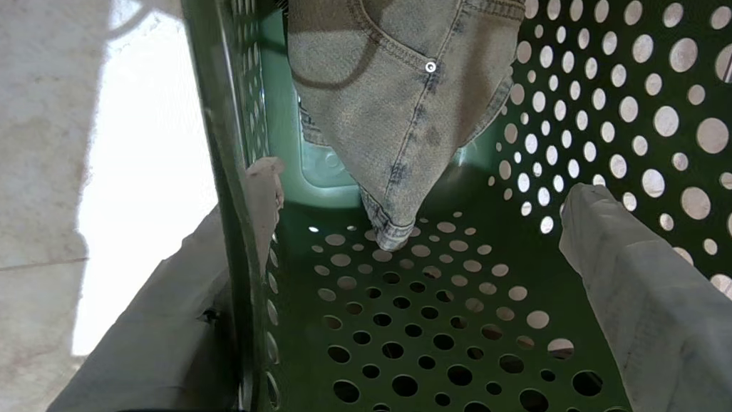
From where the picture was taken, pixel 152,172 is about 44 cm away.
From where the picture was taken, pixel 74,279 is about 46 cm away.
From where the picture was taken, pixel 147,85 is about 41 cm away.
